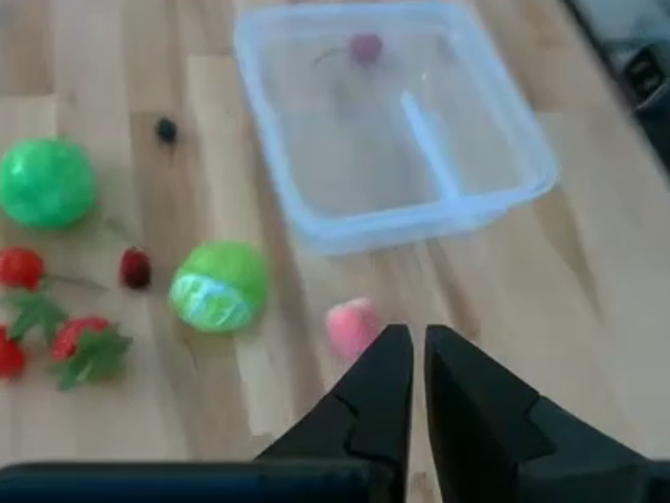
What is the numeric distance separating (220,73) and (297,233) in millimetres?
145

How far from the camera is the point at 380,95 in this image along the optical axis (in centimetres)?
42.6

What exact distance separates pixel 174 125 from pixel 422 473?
27.0 cm

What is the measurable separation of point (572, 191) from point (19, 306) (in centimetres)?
37.5

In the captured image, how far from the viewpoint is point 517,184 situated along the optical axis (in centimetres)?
33.9

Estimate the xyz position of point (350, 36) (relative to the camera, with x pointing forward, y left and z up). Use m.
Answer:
(0.410, -0.012, 0.161)

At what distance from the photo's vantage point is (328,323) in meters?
0.321

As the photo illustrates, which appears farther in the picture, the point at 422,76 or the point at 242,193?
the point at 422,76

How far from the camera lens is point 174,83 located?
39.9 cm

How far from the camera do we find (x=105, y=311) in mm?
313

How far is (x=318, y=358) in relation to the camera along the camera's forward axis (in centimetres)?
31.8

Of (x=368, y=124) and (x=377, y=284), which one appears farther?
(x=368, y=124)

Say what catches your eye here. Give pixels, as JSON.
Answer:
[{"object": "clear tupperware", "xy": [390, 118]}]

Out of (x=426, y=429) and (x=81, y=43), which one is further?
(x=81, y=43)

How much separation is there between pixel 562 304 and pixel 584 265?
0.131 ft

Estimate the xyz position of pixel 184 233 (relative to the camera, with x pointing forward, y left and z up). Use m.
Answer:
(0.343, 0.091, 0.011)

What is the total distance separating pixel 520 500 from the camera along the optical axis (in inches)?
2.23

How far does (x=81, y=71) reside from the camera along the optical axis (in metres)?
0.391
